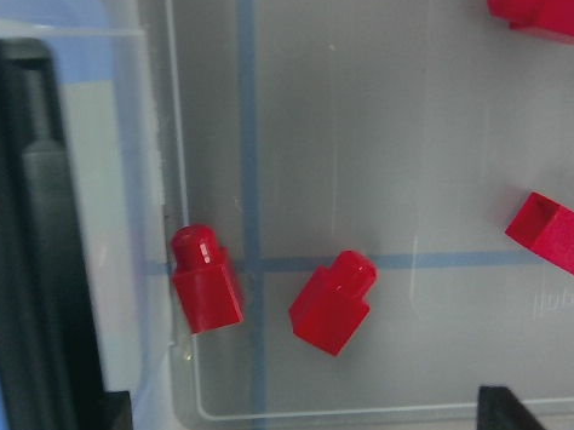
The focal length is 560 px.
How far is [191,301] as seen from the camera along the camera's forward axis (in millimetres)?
312

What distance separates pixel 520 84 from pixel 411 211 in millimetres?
97

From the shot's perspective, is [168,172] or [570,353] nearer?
[168,172]

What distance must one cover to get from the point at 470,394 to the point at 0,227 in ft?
1.092

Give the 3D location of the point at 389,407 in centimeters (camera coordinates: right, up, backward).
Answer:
(6.9, -13.0, -38.8)

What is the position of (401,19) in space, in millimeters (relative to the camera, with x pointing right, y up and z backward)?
(65, 110, -319)

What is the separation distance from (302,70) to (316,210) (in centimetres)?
8.4

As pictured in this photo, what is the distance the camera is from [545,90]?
1.107 ft

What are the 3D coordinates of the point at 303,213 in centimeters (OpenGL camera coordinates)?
(1.0, 0.1, -34.6)

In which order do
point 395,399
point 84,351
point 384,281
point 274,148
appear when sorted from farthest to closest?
point 395,399 → point 384,281 → point 274,148 → point 84,351

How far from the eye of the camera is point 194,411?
0.375 meters

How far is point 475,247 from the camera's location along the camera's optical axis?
0.362 meters

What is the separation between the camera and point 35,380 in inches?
6.83

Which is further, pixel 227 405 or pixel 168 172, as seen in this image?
pixel 227 405

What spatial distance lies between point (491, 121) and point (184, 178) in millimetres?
186

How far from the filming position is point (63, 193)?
0.162 metres

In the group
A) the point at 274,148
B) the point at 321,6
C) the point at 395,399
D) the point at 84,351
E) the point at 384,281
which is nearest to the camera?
the point at 84,351

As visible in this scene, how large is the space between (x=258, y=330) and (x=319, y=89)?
0.157 meters

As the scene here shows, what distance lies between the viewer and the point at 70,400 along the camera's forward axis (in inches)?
7.07

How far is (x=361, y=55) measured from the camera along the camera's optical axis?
32.2cm

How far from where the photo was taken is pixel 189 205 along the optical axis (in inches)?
13.27

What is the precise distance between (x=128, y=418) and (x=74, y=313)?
4.4 cm
